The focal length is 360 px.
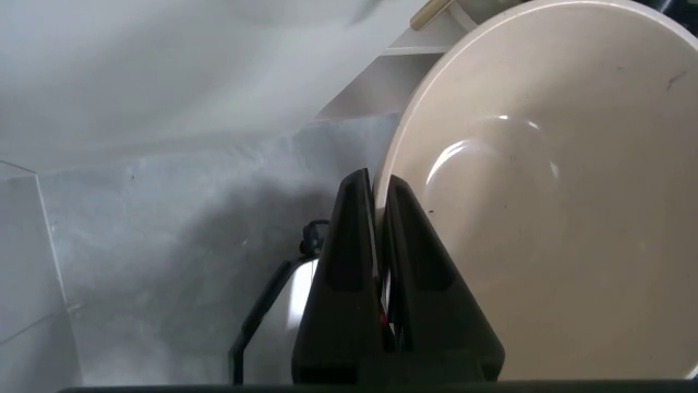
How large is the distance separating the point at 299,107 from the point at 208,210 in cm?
31.8

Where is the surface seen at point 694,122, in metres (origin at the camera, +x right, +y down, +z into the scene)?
(0.122, -0.027, 0.124)

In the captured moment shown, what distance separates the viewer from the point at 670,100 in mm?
125

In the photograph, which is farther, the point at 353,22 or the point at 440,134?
the point at 353,22

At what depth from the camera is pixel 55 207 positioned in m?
0.57

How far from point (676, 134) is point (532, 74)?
5.5cm

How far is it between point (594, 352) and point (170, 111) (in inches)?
14.68

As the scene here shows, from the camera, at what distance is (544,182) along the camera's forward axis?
16.0cm

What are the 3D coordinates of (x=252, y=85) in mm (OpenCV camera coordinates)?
(-88, -109, 339)

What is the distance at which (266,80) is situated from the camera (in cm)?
33.5

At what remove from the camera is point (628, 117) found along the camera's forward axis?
13.7 centimetres

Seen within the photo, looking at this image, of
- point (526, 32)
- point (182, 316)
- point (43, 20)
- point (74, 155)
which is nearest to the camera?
point (526, 32)

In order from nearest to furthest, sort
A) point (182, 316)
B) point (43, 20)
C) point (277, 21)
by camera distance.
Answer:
point (43, 20), point (277, 21), point (182, 316)

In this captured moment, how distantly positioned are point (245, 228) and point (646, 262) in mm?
649

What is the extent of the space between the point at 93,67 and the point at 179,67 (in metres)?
0.05

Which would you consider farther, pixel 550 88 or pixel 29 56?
pixel 29 56

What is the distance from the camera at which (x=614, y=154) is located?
0.15 m

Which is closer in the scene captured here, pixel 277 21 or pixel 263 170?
pixel 277 21

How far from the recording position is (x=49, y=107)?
0.881ft

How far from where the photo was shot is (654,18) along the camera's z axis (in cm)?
11.0

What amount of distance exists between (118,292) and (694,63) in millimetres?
738

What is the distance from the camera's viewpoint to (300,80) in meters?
0.36

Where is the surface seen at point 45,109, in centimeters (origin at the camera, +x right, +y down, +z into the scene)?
(-22.8, -6.9, 27.1)
